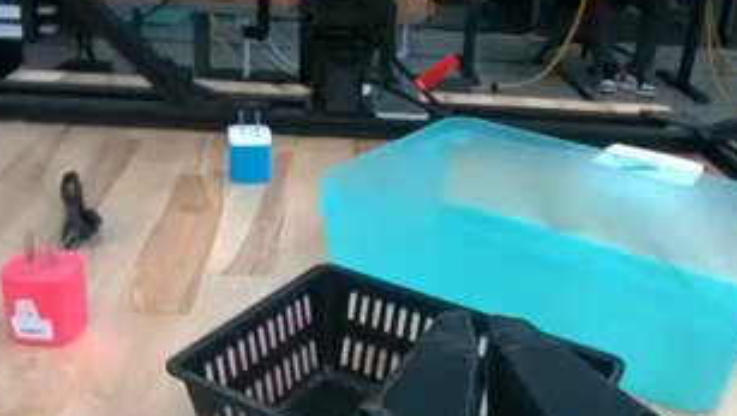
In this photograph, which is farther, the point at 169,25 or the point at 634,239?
the point at 169,25

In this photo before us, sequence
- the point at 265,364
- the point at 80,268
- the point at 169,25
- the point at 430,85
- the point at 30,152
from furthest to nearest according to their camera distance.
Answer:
the point at 169,25, the point at 430,85, the point at 30,152, the point at 80,268, the point at 265,364

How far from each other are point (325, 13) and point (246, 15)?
1.081m

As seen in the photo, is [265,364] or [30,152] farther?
[30,152]

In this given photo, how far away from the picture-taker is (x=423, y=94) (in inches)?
30.92

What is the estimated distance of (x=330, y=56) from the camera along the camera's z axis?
73.2 cm

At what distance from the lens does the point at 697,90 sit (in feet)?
16.276

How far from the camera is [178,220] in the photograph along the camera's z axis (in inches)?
22.06

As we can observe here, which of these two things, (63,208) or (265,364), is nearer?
(265,364)

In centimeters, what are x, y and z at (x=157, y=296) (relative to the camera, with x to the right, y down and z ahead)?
(-12.1, 5.2, 45.9)

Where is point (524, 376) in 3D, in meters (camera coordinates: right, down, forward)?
(0.017, 0.018, 0.083)

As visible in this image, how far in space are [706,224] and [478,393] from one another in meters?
0.482

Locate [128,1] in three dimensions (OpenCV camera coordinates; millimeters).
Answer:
(-522, -451, 1753)

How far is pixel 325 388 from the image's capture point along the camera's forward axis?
0.380 metres

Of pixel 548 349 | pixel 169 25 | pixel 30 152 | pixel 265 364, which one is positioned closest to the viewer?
pixel 548 349

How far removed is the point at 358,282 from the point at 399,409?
304 mm

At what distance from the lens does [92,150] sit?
0.681 m

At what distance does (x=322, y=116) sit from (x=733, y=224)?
1.281 ft

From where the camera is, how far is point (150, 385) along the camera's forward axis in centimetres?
38.1

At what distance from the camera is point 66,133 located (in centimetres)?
71.6

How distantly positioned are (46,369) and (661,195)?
0.395 m

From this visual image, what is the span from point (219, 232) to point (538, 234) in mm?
247

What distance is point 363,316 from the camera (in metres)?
0.385
